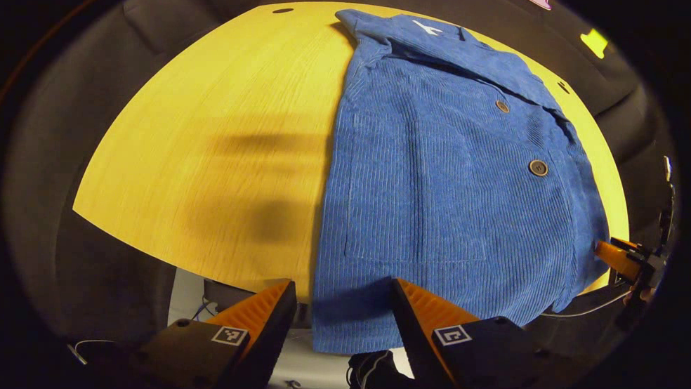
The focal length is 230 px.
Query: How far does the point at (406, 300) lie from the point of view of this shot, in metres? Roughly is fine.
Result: 0.11 m
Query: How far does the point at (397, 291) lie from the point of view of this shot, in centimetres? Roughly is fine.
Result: 12 cm
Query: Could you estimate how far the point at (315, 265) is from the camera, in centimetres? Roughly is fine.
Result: 14 cm
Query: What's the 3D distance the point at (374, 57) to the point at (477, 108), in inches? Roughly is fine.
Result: 5 in
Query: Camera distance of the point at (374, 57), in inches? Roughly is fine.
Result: 8 in
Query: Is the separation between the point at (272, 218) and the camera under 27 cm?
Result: Yes
